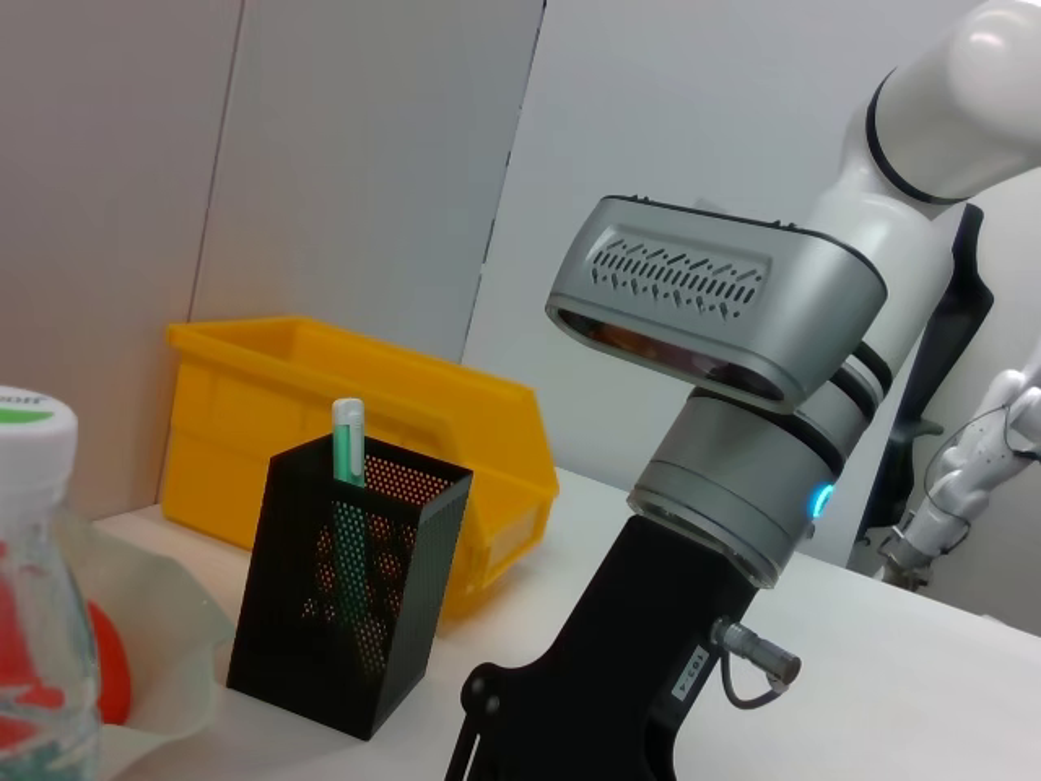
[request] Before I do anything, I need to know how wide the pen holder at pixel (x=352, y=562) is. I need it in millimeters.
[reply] 94 millimeters
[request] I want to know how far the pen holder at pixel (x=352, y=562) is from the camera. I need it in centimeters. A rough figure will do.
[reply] 42 centimeters
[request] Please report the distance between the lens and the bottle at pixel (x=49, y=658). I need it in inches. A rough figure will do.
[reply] 8 inches
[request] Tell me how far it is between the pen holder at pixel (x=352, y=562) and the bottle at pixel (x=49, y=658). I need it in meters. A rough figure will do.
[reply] 0.22 meters
